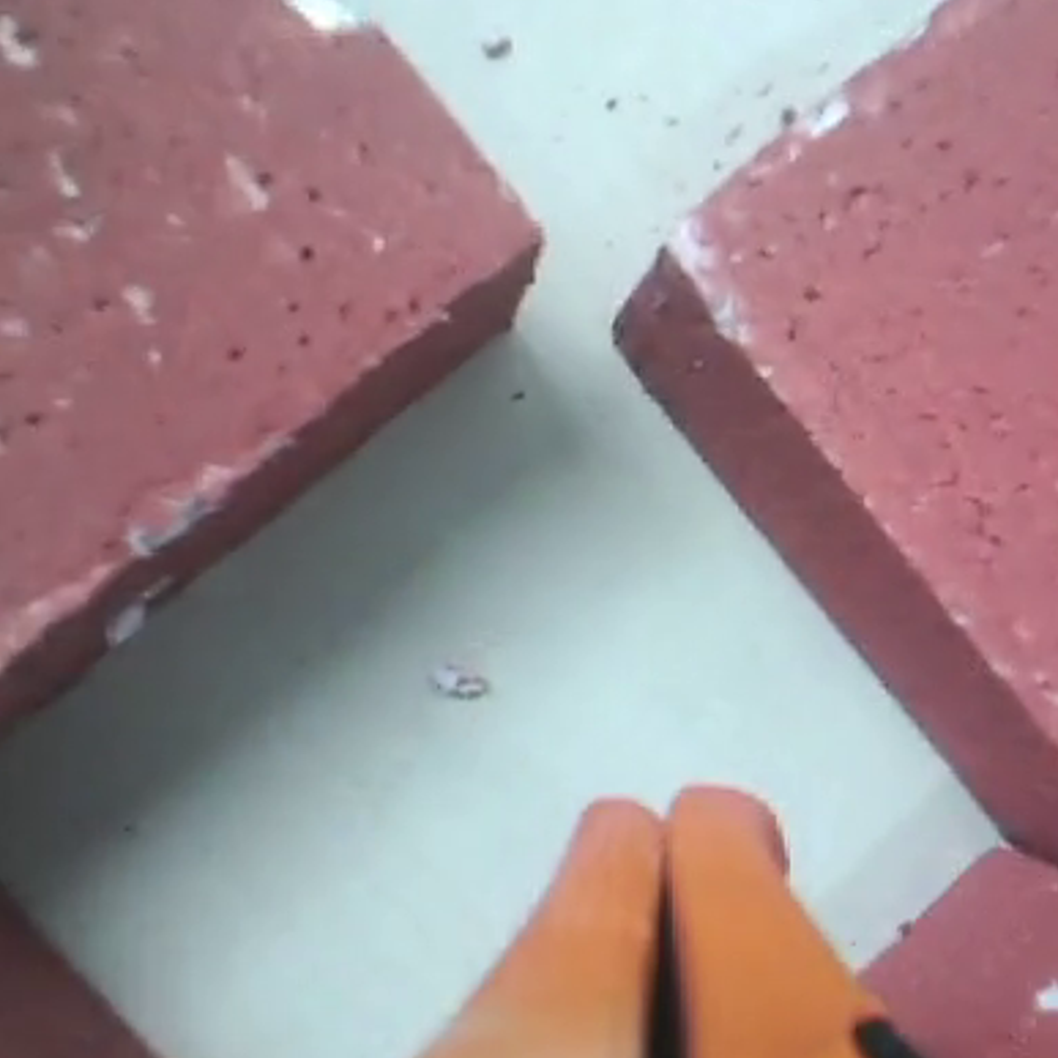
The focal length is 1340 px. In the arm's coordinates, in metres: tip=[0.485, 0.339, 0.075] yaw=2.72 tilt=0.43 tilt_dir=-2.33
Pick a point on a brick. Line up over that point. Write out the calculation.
Brick: at (148, 239)
Going straight down, the gripper lands at: (571, 766)
Gap right in the image: about -0.056 m
Gap up in the image: about 0.068 m
Image right, in the arm's axes = (cos(yaw), sin(yaw)) = (cos(2.72), sin(2.72)) = (-0.912, 0.409)
Image up, in the arm's axes = (-sin(yaw), cos(yaw)) = (-0.409, -0.912)
Move = gap right * image right + gap up * image up = -0.056 * (-0.912, 0.409) + 0.068 * (-0.409, -0.912) = (0.023, -0.085) m
Goal = tip + move = (0.485, 0.339) + (0.023, -0.085) = (0.508, 0.254) m
Length of the move = sqrt(0.023^2 + (-0.085)^2) = 0.088 m
Already lined up (within 0.02 m)? 0.088 >= 0.02, so no
